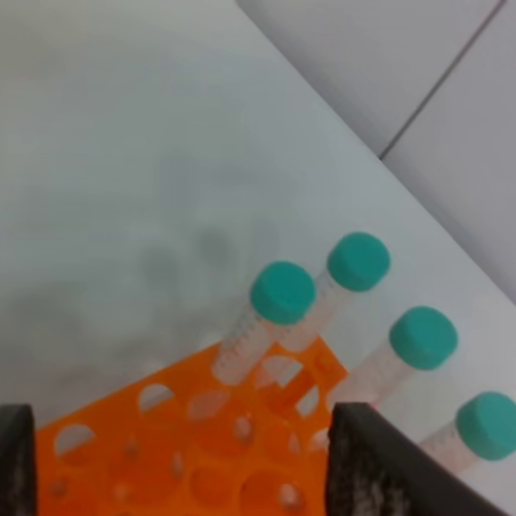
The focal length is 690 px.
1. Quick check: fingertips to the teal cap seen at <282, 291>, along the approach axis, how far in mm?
108 millimetres
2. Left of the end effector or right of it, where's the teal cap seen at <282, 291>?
right
